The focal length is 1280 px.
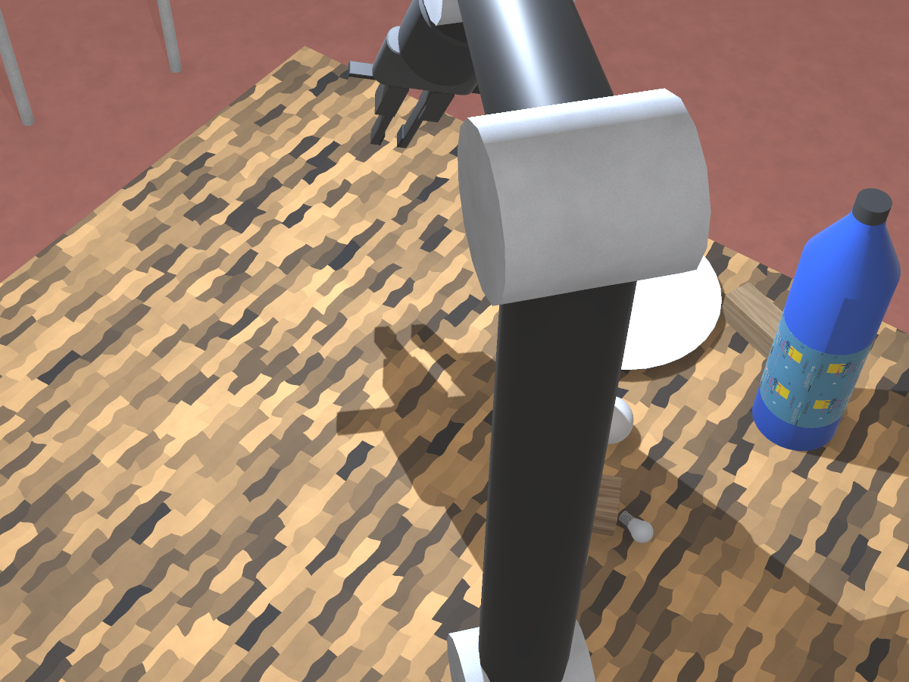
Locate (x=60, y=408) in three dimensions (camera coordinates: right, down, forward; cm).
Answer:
(-40.9, 7.0, 132.8)

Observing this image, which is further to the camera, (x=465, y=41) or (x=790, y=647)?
(x=790, y=647)

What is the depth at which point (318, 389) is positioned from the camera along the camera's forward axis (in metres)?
1.350

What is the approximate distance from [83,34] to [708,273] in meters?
2.296

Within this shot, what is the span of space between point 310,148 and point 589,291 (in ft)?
3.414

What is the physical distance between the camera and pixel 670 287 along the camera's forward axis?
144.5 centimetres

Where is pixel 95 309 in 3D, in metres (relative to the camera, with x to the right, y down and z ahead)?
(-0.397, -0.035, 1.416)

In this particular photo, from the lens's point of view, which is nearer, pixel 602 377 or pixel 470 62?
pixel 602 377

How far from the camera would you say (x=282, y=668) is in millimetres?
1147

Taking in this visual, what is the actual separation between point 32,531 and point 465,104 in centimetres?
206.1

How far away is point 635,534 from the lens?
122.5 centimetres

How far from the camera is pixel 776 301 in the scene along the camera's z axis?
144.0 cm

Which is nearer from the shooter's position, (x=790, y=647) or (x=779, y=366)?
(x=790, y=647)

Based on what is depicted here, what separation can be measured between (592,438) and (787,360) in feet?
1.911

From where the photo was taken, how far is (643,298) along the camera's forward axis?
1.434m

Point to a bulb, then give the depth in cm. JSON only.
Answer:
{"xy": [637, 527], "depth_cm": 122.4}

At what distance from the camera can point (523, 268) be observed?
22.19 inches

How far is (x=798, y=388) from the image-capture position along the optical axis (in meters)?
1.240
